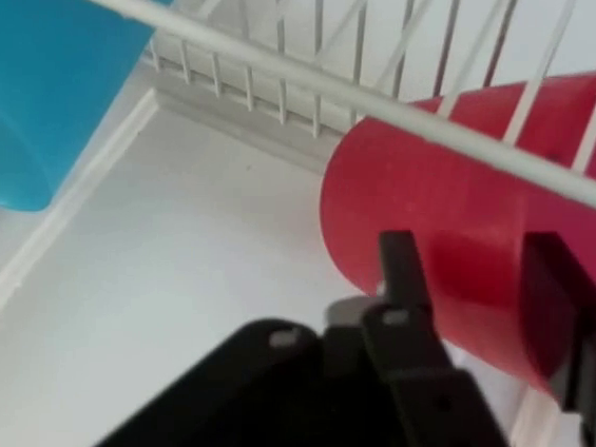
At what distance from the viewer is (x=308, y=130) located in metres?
0.29

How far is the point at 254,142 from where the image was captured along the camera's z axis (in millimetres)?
289

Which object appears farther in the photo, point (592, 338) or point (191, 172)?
point (191, 172)

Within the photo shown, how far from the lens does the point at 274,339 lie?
0.391 feet

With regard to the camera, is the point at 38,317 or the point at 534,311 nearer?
the point at 534,311

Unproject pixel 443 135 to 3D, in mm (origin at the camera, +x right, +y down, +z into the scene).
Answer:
(26, -16, 138)

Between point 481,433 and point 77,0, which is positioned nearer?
point 481,433

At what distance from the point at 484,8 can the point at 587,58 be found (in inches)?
1.90

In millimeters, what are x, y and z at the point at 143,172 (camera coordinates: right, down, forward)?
(-56, -19, 283)

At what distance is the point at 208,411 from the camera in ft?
0.34

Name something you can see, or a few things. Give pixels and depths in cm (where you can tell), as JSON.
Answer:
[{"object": "white wire door basket", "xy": [242, 50]}, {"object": "light-blue cup", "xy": [42, 72], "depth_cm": 17.6}]

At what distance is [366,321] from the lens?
12.6cm

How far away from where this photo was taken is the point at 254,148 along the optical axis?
0.29 meters

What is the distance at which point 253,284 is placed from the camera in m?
0.26

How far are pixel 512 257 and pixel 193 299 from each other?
129 mm

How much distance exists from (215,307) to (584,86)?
0.14 metres

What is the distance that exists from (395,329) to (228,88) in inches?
7.35

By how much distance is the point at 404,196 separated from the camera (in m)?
0.18
